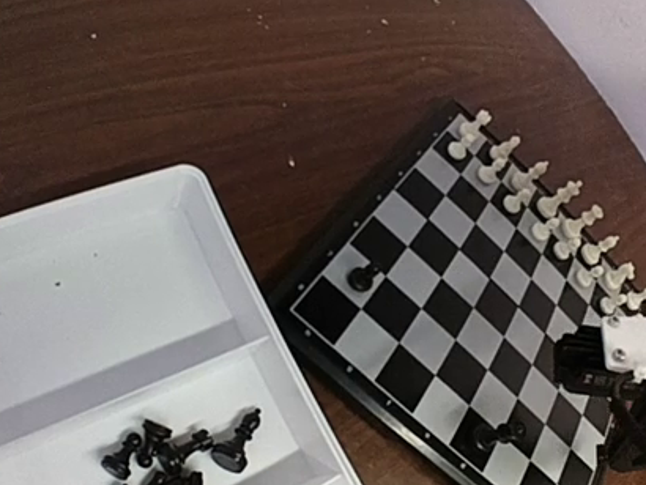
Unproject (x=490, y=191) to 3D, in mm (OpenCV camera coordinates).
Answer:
(137, -43, 421)

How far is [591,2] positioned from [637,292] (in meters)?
0.47

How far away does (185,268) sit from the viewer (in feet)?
0.98

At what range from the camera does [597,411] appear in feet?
1.20

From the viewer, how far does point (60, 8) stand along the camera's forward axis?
35.2cm

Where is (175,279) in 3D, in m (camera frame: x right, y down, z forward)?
(-0.084, 0.020, 0.294)

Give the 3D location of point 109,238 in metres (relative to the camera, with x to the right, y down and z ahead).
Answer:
(-0.122, -0.004, 0.288)

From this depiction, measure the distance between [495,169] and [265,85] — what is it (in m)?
0.19

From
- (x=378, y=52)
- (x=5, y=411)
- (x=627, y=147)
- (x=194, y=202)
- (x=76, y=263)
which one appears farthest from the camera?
(x=627, y=147)

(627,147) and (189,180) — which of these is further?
(627,147)

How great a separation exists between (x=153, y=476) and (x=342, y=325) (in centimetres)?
13.8

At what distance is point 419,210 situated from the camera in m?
0.38

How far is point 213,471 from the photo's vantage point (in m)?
0.25

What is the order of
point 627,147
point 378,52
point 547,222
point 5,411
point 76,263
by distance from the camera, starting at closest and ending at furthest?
point 5,411 → point 76,263 → point 547,222 → point 378,52 → point 627,147

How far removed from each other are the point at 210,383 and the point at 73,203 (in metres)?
0.12

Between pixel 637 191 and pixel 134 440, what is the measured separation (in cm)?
61.1

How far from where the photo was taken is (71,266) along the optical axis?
0.893ft

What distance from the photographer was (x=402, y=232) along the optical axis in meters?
0.36

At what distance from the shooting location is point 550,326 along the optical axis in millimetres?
380

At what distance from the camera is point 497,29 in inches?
23.58

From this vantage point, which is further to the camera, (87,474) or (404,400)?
(404,400)

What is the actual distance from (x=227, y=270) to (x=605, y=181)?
1.523 feet

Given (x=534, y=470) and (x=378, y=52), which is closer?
(x=534, y=470)
